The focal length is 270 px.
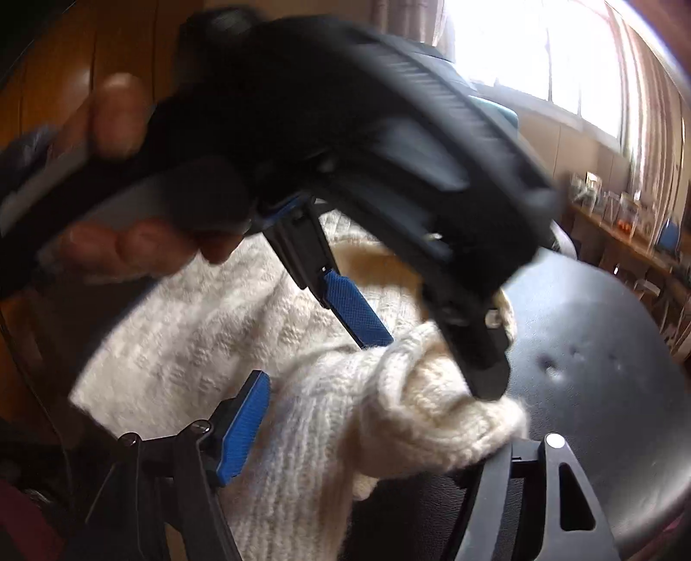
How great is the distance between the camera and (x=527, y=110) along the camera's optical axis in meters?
0.808

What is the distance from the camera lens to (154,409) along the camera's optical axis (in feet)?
0.543

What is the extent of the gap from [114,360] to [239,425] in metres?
0.223

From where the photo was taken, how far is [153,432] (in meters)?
0.150

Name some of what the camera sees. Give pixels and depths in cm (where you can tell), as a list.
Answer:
- sweater (194, 345): 21.1 cm
- cluttered shelf (626, 215)

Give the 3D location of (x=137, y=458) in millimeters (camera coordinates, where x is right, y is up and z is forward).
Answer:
(-70, -54, 60)

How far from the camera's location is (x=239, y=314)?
22.7cm

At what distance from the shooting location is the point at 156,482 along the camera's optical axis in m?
0.061

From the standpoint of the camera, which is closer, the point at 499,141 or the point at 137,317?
the point at 499,141

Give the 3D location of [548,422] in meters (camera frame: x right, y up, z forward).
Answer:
(0.206, -0.117, 0.180)

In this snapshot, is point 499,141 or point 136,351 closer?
point 499,141

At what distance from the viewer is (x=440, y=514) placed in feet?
0.452

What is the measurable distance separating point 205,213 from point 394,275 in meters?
0.229

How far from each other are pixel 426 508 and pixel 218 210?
0.216 m

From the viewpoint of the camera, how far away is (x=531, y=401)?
0.665 ft

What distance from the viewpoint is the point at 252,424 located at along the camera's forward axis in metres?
0.098

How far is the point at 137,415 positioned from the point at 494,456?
9.41 inches
